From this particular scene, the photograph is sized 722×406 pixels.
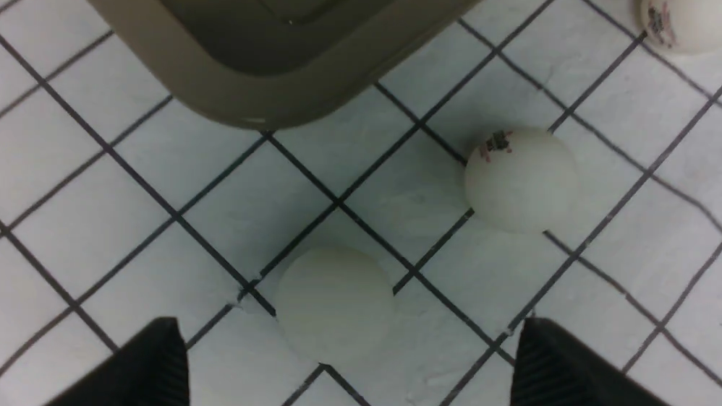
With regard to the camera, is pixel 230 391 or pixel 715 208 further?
pixel 715 208

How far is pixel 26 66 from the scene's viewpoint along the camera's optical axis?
0.863ft

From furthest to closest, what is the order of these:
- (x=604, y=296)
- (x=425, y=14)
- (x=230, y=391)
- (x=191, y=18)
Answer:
(x=191, y=18), (x=604, y=296), (x=230, y=391), (x=425, y=14)

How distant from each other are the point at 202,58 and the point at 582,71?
17.4cm

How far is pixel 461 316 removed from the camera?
9.57 inches

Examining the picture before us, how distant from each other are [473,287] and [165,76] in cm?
13.7

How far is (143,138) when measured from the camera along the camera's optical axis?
25.7 cm

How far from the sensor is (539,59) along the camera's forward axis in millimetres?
281

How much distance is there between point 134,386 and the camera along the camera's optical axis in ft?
0.289

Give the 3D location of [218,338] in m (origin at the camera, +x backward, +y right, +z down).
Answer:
(-0.234, -0.052, 0.049)

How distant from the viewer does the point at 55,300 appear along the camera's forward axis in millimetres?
235

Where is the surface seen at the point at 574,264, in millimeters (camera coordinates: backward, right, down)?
(-253, 81, 23)

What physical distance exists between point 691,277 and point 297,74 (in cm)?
17.5

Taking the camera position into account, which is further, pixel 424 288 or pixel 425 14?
pixel 424 288

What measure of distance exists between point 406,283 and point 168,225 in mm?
93

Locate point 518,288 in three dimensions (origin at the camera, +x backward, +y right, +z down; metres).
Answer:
(-0.248, 0.059, 0.032)

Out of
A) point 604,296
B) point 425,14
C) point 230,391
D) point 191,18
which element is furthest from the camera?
point 191,18

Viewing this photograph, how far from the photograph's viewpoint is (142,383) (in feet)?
0.298

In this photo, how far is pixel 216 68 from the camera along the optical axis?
17.2 cm

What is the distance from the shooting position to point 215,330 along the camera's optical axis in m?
0.235

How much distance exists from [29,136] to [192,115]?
0.208ft

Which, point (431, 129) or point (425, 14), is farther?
point (431, 129)

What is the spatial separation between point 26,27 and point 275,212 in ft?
0.434
